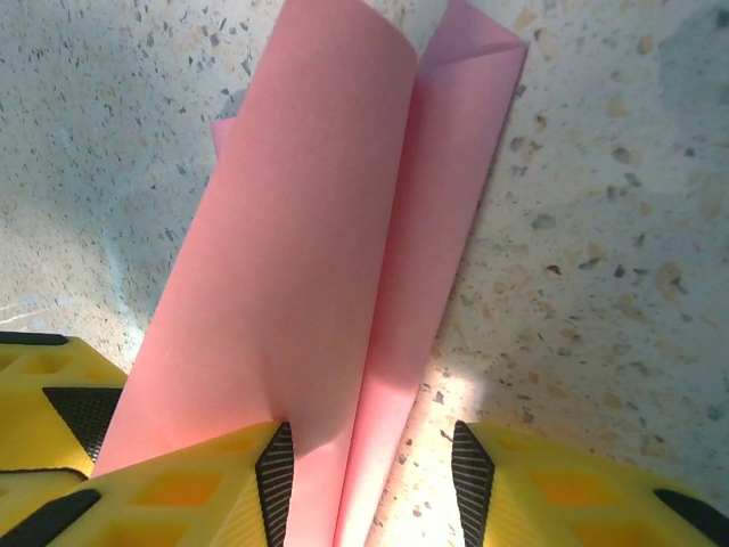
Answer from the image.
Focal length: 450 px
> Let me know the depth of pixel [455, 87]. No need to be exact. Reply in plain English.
Its depth is about 0.07 m.
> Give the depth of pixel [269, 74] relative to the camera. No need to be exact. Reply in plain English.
Around 0.07 m.
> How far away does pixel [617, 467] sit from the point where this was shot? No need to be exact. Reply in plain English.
Approximately 0.07 m.
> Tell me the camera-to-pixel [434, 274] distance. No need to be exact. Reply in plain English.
Maybe 0.09 m.
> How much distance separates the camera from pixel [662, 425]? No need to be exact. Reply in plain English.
Its depth is about 0.07 m.
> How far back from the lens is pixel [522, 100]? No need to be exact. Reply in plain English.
That's 0.07 m.
